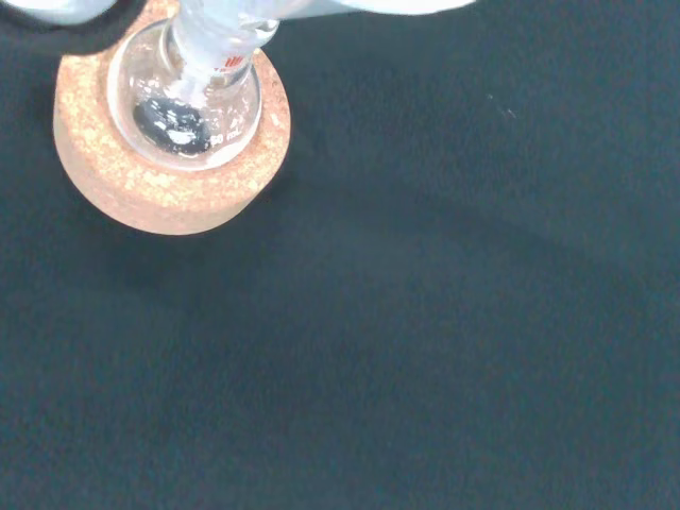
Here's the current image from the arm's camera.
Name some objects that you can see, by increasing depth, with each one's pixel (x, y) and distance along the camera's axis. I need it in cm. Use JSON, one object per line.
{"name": "clear glass flask", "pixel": [184, 91], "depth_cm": 20.1}
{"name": "round cork ring", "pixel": [137, 192], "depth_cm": 20.9}

